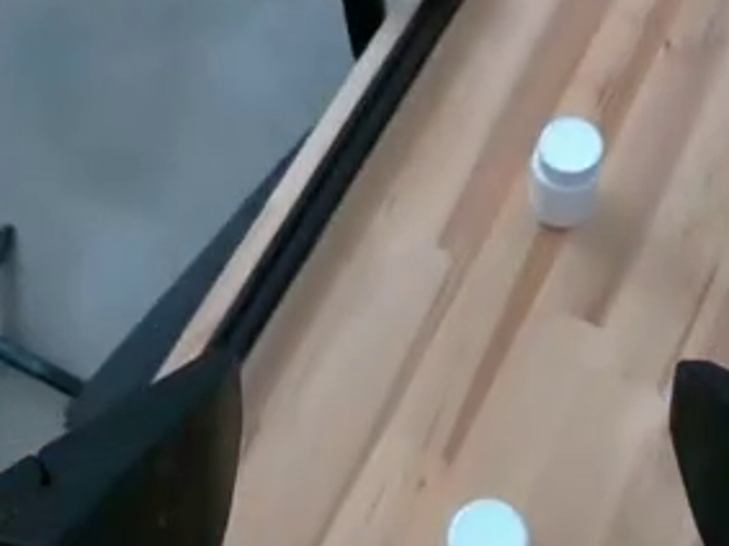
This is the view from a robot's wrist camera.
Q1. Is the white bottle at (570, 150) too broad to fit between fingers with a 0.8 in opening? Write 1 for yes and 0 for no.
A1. 1

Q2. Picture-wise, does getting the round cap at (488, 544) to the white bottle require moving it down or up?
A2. up

